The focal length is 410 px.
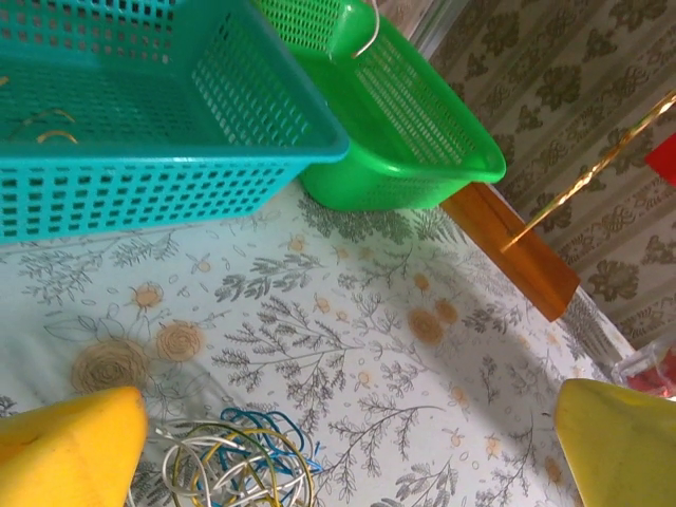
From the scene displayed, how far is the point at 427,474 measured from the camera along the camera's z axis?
29.2 centimetres

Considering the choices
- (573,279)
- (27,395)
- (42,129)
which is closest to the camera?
(27,395)

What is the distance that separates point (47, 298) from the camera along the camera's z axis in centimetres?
24.2

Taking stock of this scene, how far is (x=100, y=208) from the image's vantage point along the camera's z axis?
0.248m

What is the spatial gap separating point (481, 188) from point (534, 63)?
0.246 metres

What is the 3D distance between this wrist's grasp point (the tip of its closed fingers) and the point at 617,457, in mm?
52

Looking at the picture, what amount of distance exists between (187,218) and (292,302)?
103 mm

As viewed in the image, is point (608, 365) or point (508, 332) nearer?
point (508, 332)

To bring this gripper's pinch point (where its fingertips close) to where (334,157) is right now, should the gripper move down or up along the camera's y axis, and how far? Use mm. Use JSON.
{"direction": "up", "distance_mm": 102}

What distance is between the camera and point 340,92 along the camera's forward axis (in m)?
0.598

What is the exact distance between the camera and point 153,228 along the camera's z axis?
30.8cm

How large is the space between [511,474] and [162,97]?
0.460 metres

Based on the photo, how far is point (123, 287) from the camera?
269 millimetres

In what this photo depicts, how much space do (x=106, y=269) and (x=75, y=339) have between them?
52 mm

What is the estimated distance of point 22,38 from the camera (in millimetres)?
336

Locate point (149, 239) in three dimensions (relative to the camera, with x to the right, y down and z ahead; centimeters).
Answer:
(-14.1, -1.1, 30.1)

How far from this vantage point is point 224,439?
0.210 meters

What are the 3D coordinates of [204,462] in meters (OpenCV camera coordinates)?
(-0.069, 0.104, 0.204)

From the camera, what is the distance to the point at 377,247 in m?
0.426

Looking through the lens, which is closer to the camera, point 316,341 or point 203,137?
point 316,341

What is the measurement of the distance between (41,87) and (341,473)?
0.377 m

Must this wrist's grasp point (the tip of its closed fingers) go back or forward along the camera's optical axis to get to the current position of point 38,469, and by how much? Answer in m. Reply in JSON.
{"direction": "back", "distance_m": 0.029}

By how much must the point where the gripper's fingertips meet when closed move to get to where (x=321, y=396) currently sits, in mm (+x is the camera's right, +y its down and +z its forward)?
(-16, 66, 197)

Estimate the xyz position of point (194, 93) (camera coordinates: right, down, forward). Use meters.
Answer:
(-0.149, -0.164, 0.416)

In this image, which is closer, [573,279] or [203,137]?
[203,137]

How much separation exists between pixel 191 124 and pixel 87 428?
1.220 ft

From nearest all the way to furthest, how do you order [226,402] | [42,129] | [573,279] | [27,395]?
[27,395], [226,402], [42,129], [573,279]
